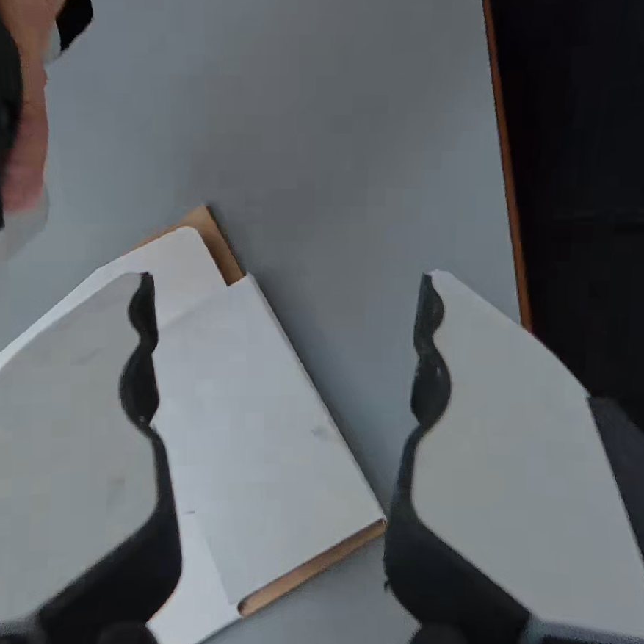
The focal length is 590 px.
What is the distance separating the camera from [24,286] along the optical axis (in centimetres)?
28.5

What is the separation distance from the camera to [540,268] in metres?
0.23

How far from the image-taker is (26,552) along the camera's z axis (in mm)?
65

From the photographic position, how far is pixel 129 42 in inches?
12.90

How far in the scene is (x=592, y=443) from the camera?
0.276ft
